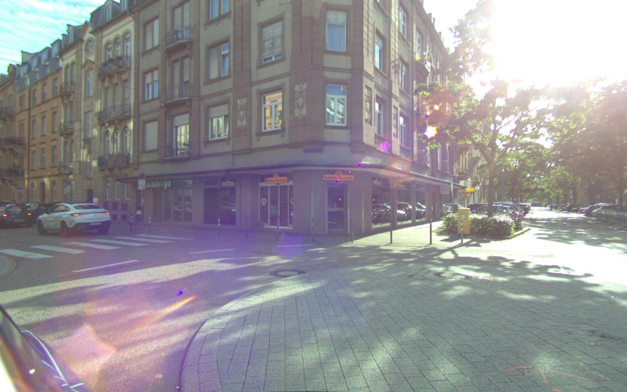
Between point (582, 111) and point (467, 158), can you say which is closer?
point (582, 111)

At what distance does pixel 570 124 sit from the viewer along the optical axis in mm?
15070

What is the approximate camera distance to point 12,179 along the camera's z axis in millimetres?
35779

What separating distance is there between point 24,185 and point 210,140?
3117 centimetres

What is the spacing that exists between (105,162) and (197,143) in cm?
1215

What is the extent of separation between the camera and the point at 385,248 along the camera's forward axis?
1131cm

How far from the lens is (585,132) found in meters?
33.4

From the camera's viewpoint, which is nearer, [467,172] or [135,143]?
[135,143]

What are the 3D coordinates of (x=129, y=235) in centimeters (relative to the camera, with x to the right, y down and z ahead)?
(-879, 192, 1596)

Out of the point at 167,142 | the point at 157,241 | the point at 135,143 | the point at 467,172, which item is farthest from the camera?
the point at 467,172

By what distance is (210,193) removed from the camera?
19139mm

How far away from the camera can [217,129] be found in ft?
64.0

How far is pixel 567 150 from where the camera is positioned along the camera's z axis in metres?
34.0

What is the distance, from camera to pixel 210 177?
752 inches

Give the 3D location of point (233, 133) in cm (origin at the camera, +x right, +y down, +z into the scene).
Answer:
(-417, -332, 1811)

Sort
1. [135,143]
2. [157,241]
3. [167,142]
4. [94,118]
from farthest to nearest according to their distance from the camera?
[94,118] → [135,143] → [167,142] → [157,241]

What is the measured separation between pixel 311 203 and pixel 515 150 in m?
30.2

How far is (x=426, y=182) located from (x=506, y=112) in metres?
9.93

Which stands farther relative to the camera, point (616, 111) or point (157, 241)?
point (616, 111)

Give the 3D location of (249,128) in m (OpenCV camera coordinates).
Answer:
(-3.19, -3.44, 17.39)

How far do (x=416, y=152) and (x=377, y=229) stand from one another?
8576 mm

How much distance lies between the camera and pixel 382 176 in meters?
17.5

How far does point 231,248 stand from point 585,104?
604 inches
